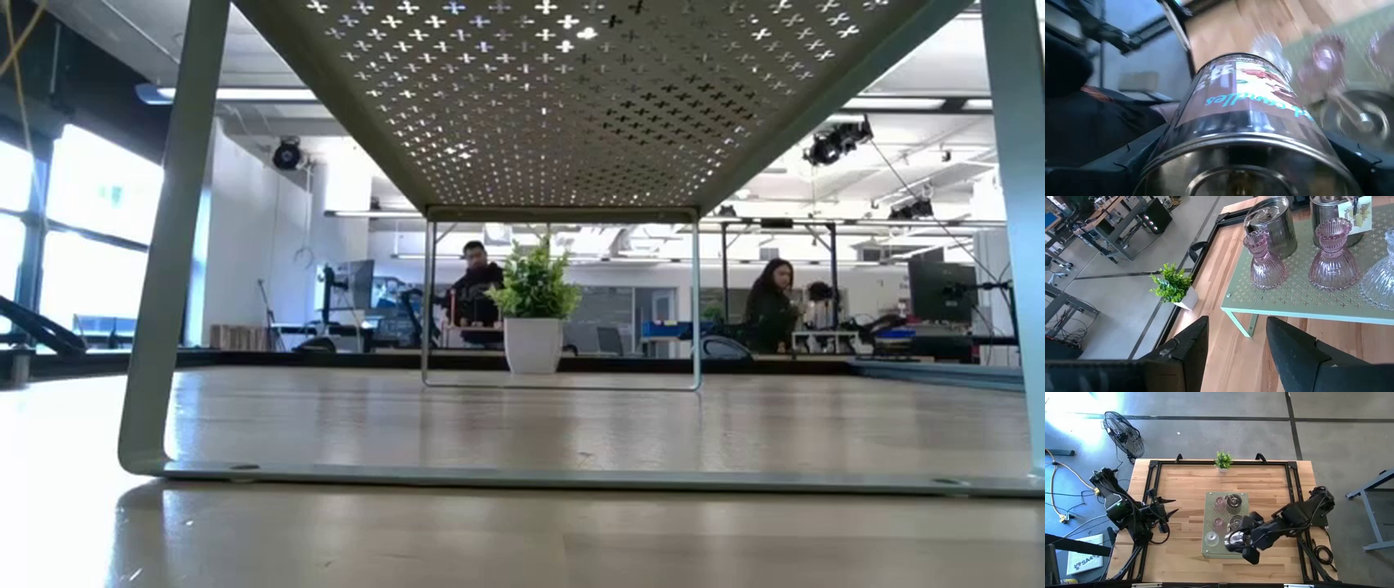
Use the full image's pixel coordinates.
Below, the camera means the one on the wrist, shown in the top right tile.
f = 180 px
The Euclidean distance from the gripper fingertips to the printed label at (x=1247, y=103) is 41 mm.
